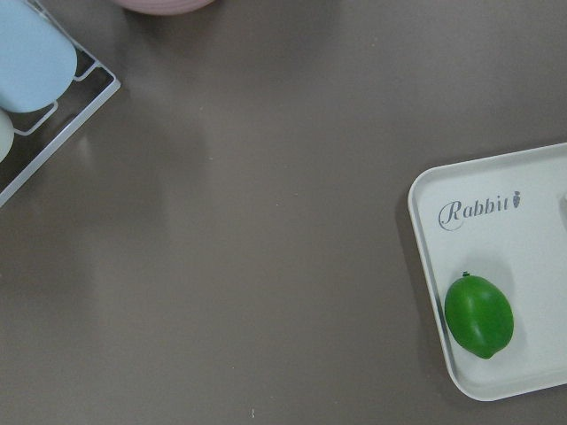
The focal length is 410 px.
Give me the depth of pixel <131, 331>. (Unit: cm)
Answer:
37.6 cm
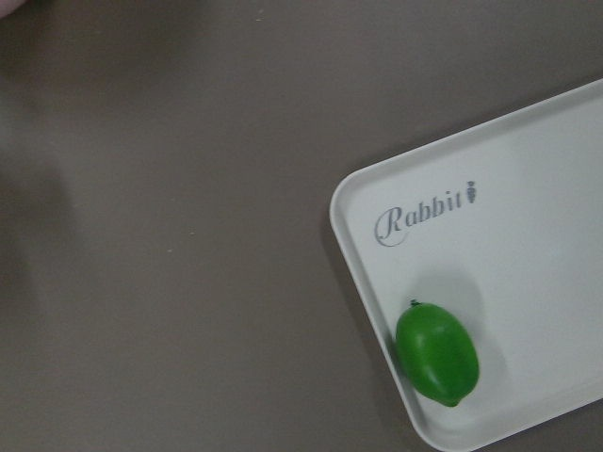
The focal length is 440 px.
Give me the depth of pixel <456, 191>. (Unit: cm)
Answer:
33.5 cm
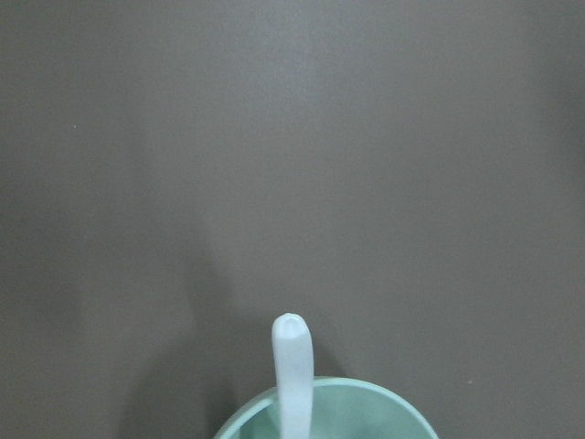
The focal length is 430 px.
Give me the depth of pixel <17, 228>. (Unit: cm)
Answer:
21.1 cm
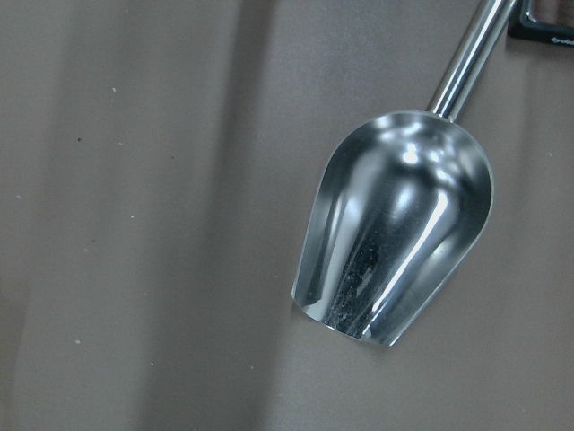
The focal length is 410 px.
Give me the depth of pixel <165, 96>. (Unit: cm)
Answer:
29.3 cm
